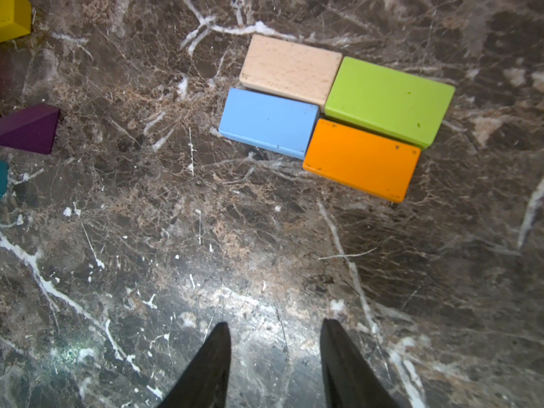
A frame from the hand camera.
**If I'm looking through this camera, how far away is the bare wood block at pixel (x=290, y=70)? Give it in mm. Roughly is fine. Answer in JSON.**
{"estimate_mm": 140}

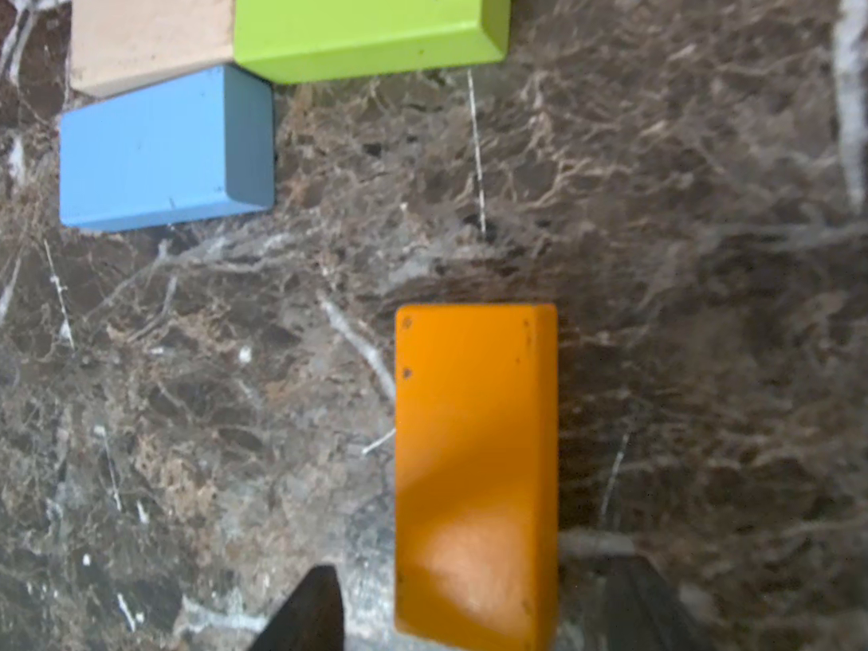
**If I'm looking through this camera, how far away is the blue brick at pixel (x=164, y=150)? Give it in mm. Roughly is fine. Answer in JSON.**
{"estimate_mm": 126}

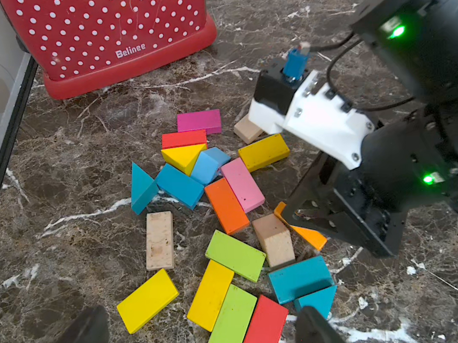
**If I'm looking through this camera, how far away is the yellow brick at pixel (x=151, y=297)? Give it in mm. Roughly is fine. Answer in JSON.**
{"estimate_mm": 301}

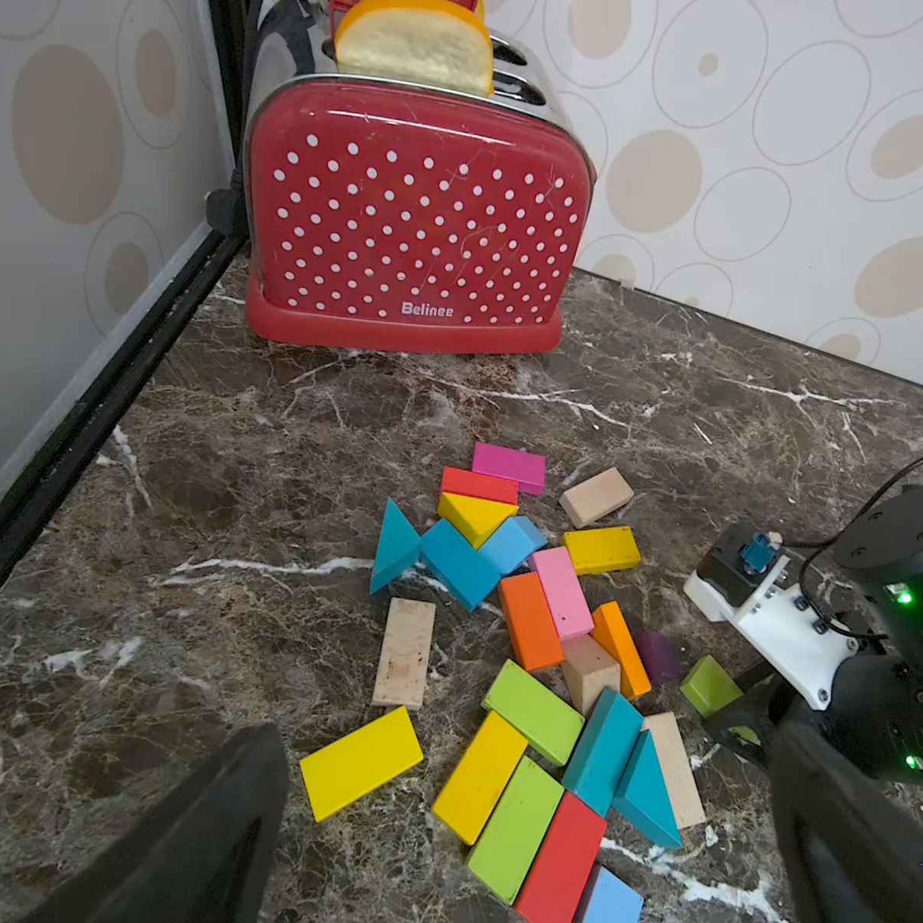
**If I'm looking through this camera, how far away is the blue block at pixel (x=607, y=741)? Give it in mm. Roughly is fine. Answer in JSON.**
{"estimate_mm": 318}

